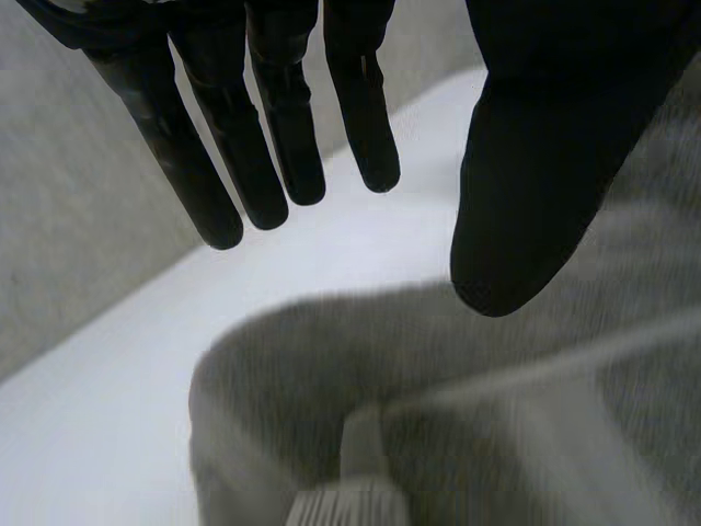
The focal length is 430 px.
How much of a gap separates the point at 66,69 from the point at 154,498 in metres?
0.52

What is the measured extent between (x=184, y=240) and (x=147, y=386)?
0.998 ft

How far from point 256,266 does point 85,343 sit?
0.779ft

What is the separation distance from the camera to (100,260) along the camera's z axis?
58.3 centimetres

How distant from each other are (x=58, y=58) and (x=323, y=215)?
379mm

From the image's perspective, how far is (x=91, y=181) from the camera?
564 mm

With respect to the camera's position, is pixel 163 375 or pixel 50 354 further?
pixel 50 354

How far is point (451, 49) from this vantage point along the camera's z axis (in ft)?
3.05

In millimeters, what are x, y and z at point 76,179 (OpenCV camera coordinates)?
(-358, -114, 554)

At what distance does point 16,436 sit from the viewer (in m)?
0.41

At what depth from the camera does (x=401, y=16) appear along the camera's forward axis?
83.6cm

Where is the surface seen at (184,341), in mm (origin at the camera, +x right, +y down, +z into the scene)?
(-171, 76, 438)

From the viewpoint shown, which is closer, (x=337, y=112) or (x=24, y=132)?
(x=24, y=132)

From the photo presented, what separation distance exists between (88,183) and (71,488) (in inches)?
15.61

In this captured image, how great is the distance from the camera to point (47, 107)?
0.53 meters

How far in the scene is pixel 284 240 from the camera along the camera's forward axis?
55.5 centimetres

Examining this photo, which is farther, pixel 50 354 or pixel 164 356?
pixel 50 354

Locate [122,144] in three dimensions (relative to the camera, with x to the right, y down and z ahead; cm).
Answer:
(-31.2, -16.7, 58.0)

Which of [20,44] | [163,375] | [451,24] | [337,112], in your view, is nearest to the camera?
[163,375]

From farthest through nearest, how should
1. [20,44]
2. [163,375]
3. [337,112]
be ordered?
[337,112] > [20,44] > [163,375]

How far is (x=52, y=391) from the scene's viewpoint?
458 millimetres

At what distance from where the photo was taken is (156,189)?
61.3 centimetres

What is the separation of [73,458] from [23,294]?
299mm
